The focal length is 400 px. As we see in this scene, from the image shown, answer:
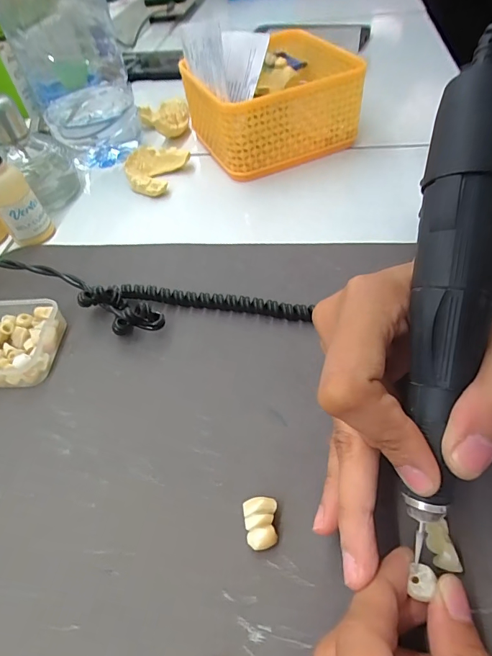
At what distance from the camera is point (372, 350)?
12.9cm

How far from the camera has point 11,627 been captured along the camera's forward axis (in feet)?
0.514

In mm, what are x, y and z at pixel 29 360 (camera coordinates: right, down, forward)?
(-125, 19, 233)

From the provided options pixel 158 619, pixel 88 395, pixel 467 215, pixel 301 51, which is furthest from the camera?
pixel 301 51

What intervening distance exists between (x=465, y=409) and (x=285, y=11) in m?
0.907

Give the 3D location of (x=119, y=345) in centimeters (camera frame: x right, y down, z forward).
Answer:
(-7.7, 1.1, 24.7)

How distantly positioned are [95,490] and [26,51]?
1.106 ft

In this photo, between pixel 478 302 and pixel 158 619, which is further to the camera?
pixel 158 619

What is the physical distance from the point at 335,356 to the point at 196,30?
308 mm

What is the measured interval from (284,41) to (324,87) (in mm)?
125

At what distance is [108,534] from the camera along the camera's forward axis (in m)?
0.173

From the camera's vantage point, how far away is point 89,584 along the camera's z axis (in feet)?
0.530

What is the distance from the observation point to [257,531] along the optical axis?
0.543 ft

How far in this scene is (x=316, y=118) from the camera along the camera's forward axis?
0.340 meters

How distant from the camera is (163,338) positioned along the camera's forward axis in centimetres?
24.8

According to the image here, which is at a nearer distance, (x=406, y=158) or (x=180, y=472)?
(x=180, y=472)

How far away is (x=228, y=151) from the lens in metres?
0.339

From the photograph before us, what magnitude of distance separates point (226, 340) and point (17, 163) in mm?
248

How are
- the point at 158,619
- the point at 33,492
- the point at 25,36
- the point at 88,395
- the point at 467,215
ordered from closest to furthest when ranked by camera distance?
the point at 467,215
the point at 158,619
the point at 33,492
the point at 88,395
the point at 25,36

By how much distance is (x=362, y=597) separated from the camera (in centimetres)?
12.6

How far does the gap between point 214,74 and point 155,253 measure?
15.0cm

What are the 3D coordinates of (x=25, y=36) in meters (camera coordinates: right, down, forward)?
(-0.168, -0.222, 0.309)

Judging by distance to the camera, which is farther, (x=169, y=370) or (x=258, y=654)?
(x=169, y=370)
